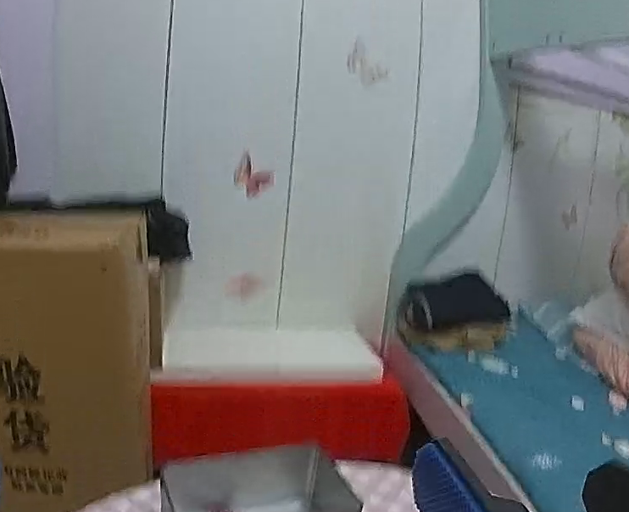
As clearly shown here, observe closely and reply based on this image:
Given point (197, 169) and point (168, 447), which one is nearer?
point (168, 447)

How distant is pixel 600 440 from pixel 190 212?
4.483ft

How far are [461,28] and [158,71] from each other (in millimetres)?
1033

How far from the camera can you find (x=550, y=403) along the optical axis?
1.30 m

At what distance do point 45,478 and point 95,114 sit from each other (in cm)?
107.6

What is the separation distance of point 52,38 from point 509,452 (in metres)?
1.67

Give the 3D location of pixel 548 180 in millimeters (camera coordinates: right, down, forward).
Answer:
(904, -296, 1858)

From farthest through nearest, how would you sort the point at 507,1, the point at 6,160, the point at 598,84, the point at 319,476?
1. the point at 598,84
2. the point at 507,1
3. the point at 6,160
4. the point at 319,476

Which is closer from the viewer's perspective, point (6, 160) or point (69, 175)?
point (6, 160)

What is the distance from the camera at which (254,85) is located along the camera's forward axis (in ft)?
5.17

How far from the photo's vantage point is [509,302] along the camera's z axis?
1.94m

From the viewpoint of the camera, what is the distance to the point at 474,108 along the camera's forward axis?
1739 mm

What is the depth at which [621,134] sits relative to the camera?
1886 millimetres

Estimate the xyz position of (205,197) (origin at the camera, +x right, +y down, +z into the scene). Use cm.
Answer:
(-33.9, -18.7, 162.3)

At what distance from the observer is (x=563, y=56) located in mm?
1722

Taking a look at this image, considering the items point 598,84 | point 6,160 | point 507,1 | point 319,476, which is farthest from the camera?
point 598,84

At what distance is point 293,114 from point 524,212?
0.93m

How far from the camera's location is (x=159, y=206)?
1338mm

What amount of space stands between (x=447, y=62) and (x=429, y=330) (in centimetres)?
89.5

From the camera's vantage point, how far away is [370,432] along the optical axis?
1.52m

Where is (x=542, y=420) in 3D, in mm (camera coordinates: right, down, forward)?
(602, 400, 1215)

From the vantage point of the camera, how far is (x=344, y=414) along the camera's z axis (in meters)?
1.49

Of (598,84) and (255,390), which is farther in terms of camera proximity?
(598,84)
